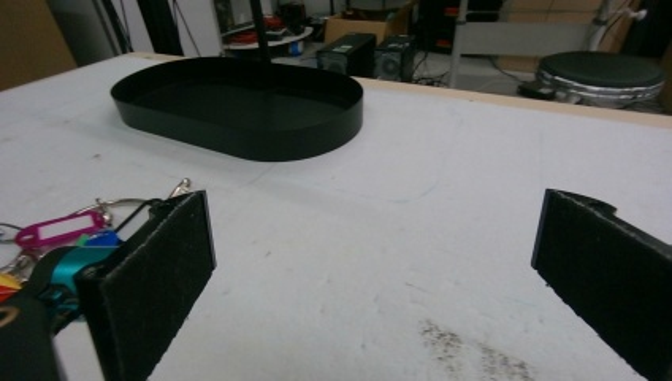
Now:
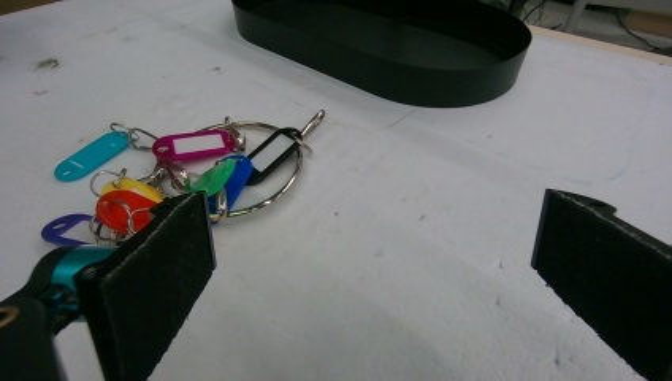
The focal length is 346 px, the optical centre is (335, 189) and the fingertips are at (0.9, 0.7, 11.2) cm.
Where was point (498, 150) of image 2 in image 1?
[338, 187]
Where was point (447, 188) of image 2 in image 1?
[292, 225]
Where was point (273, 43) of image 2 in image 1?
[152, 126]
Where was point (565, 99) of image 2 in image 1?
[398, 137]
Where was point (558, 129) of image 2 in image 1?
[389, 162]
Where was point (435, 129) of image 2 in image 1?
[288, 178]
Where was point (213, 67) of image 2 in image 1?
[92, 155]
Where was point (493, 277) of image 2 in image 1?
[321, 290]
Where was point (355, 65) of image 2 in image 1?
[220, 136]
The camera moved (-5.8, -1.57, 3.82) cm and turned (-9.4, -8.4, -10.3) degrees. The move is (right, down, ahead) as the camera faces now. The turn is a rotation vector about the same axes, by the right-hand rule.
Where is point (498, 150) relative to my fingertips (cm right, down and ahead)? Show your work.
In image 1: (338, 187)
Lens distortion: small
Without the rotation = (338, 187) rotated by (9.4, 8.4, 10.3) degrees = (395, 135)
Parallax in x = 395 − 498 = -103 px
Pixels from centre = 395 − 335 = 60 px
Depth = (focal length × move right − pixels from centre × move ahead) / parallax = (346 × (-5.8) − 60 × 3.82) / (-103) = (-2006.8 − 229.2) / (-103) = -2236 / (-103) = 21.7 cm
Right of the camera = (x − centre x) × depth / focal length = (498 − 335) × 21.7 / 346 = 10.2 cm
Down from the camera = (y − centre y) × depth / focal length = (150 − 189) × 21.7 / 346 = -2.4 cm
Offset = (right, down, depth) − fingertips = (10.2, -2.4, 21.7) − (0.9, 0.7, 11.2) = (9.3, -3.1, 10.5) cm
Between the fingers? no
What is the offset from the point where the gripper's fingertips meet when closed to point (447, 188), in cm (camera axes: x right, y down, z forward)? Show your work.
In image 1: (292, 225)
Lens distortion: small
Without the rotation = (292, 225) rotated by (9.4, 8.4, 10.3) degrees = (342, 165)
Parallax in x = 342 − 447 = -105 px
Pixels from centre = 342 − 335 = 7 px
Depth = (focal length × move right − pixels from centre × move ahead) / parallax = (346 × (-5.8) − 7 × 3.82) / (-105) = (-2006.8 − 26.74) / (-105) = -2033.54 / (-105) = 19.4 cm
Right of the camera = (x − centre x) × depth / focal length = (447 − 335) × 19.4 / 346 = 6.3 cm
Down from the camera = (y − centre y) × depth / focal length = (188 − 189) × 19.4 / 346 = -0.1 cm
Offset = (right, down, depth) − fingertips = (6.3, -0.1, 19.4) − (0.9, 0.7, 11.2) = (5.4, -0.8, 8.2) cm
Between the fingers? no
